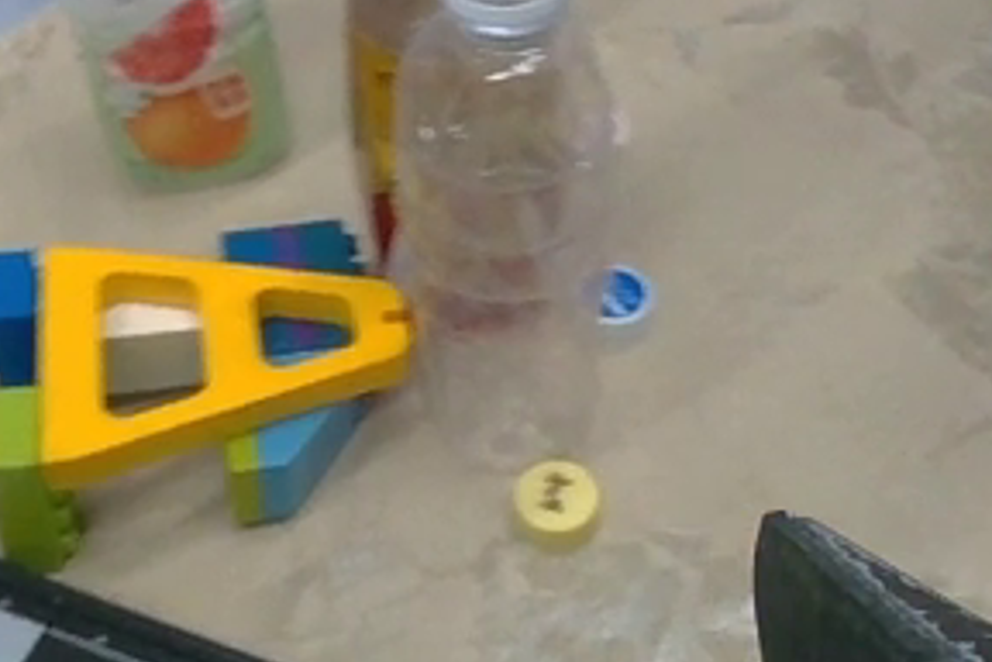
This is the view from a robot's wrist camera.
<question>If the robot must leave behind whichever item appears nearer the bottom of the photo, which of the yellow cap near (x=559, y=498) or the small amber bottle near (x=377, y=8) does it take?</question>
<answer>the small amber bottle</answer>
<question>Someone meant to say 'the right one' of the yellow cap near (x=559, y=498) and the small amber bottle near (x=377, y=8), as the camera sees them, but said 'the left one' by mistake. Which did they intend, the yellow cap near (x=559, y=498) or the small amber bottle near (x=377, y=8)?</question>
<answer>the yellow cap</answer>
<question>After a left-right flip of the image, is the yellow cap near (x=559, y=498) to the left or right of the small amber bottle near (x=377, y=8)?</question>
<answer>left</answer>
